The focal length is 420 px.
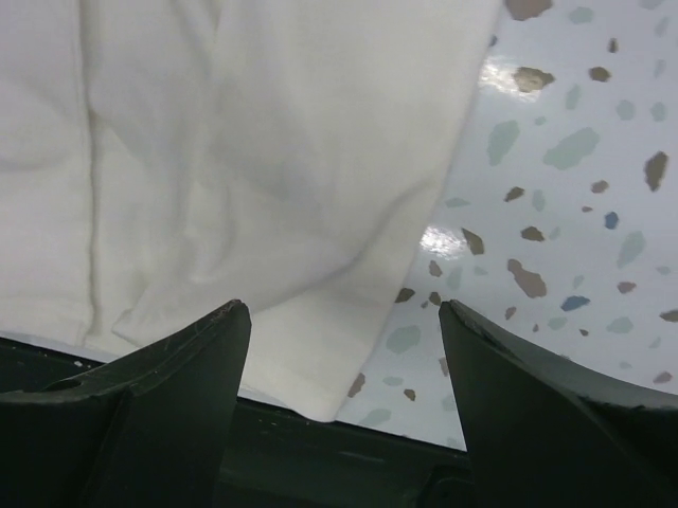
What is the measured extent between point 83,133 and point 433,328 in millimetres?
203

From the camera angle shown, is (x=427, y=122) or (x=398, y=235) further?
(x=398, y=235)

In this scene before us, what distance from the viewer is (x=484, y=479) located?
0.340 feet

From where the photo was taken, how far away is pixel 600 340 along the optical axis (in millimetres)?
243

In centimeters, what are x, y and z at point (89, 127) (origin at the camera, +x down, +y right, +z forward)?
(-6.2, -11.9, 19.0)

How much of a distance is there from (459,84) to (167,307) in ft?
0.611

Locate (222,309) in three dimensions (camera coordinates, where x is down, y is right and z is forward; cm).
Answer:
(1.5, -3.9, 13.0)

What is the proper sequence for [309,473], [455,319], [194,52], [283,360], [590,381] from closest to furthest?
[590,381]
[455,319]
[194,52]
[283,360]
[309,473]

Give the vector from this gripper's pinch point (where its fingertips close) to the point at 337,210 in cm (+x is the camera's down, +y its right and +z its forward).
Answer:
(-4.3, -0.4, 6.0)

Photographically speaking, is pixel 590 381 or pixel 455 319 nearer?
pixel 590 381

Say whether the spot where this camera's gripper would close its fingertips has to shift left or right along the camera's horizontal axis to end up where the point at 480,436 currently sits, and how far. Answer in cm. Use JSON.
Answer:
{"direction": "right", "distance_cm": 3.6}

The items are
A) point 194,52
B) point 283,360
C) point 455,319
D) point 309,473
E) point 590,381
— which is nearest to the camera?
point 590,381

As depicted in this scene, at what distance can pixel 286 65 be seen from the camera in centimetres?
18.4

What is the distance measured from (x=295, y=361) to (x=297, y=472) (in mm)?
82

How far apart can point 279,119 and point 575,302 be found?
18.8 cm

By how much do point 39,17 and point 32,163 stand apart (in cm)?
6.4

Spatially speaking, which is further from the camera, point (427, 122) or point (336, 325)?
point (336, 325)

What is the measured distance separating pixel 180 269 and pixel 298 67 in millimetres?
117

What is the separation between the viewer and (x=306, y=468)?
26.6 centimetres

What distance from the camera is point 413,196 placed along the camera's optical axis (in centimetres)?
20.8

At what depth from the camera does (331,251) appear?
21.7cm

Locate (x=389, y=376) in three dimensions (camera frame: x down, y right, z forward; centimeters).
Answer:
(6.9, 2.5, 24.8)

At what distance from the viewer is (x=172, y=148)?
195 mm

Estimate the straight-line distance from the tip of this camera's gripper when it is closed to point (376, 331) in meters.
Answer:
0.091

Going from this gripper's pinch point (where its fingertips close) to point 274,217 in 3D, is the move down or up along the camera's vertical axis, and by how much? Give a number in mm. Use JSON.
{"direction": "up", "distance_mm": 40}

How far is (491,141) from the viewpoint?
7.85 inches

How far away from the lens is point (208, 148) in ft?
0.643
